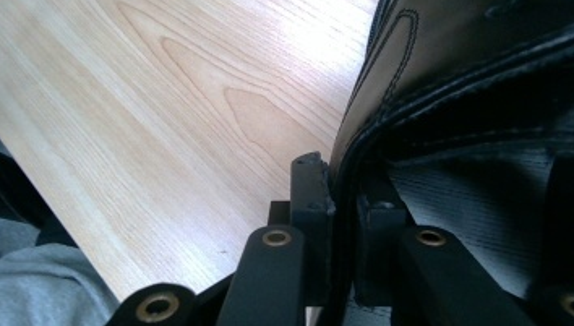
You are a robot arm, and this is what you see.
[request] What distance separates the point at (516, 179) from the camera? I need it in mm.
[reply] The point at (516, 179) has a depth from the camera of 137 millimeters.
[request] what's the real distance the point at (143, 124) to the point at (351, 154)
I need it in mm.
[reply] A string stretched from the point at (143, 124) to the point at (351, 154) would measure 163 millimeters.
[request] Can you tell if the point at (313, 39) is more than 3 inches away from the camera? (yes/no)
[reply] yes
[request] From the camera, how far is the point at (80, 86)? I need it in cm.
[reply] From the viewpoint of this photo, the point at (80, 86) is 23.6 centimeters away.
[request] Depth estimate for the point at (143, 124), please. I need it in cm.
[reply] The estimated depth of the point at (143, 124) from the camera is 21.2 centimeters.
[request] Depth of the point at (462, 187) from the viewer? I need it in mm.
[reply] The z-distance from the camera to the point at (462, 187) is 146 millimeters.
